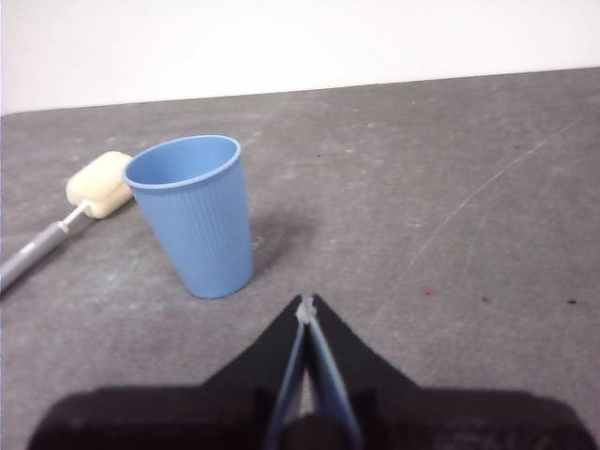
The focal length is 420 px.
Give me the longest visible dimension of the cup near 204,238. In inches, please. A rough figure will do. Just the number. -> 5
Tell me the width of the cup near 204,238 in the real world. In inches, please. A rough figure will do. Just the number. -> 3
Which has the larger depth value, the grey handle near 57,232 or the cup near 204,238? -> grey handle
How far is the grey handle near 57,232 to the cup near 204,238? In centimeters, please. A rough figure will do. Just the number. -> 22
